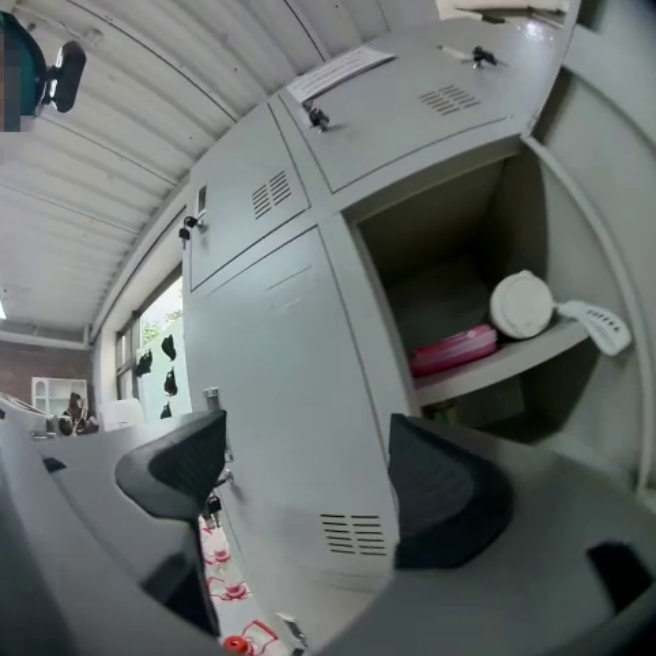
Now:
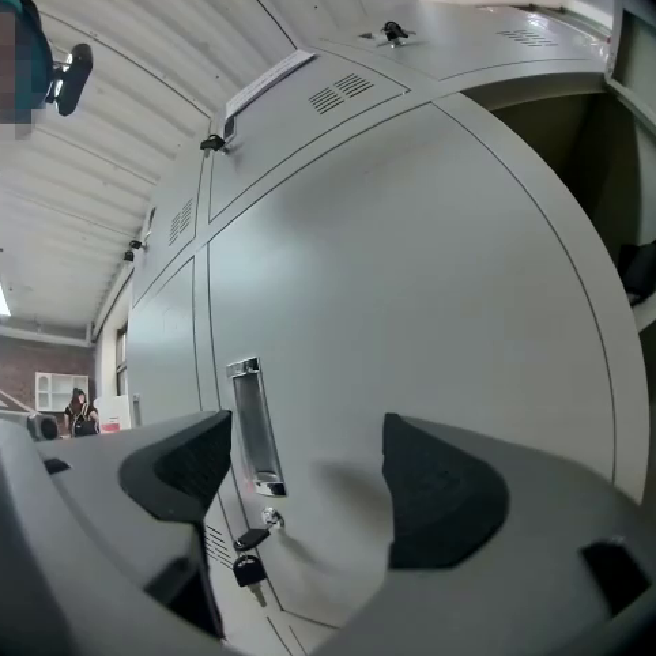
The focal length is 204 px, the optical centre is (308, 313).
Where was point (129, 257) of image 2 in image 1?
[184, 235]
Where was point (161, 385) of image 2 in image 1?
[272, 373]
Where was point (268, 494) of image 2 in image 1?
hidden
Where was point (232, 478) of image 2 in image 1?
hidden
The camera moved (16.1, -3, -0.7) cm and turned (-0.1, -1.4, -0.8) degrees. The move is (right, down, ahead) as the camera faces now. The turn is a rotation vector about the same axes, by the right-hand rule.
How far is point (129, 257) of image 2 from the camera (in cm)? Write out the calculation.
Same point in image 1: (184, 235)
Lens distortion: too large to triangulate
Depth by eye: about 35.2 cm
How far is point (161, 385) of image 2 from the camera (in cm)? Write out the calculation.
Same point in image 1: (272, 373)
Lens distortion: too large to triangulate
Depth by eye: about 23.2 cm
